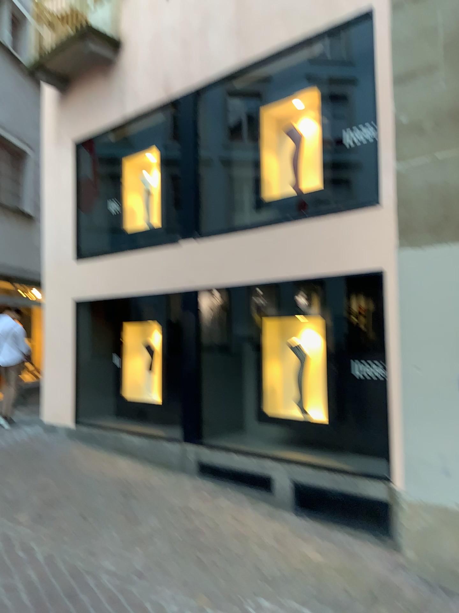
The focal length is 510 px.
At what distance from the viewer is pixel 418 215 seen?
382cm

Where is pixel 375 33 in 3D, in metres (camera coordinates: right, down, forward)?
(1.23, -2.23, 4.25)

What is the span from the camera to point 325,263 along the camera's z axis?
4.45m

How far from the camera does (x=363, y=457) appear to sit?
4.50 m

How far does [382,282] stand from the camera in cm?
393

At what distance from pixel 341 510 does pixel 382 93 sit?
346 centimetres

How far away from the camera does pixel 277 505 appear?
4.64 metres

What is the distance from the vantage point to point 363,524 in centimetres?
416

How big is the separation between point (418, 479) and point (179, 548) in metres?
1.88

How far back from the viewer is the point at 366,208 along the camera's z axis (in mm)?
4262

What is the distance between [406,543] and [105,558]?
7.25ft

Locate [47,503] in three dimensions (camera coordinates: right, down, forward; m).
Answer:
(-1.66, 1.86, 4.65)

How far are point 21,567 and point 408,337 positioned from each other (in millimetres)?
3205

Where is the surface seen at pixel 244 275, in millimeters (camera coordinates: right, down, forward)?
(150, -240, 4988)

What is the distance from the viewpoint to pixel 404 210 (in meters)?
3.87

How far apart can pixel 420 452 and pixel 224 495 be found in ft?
6.69

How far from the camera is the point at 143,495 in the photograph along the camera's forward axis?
4902mm
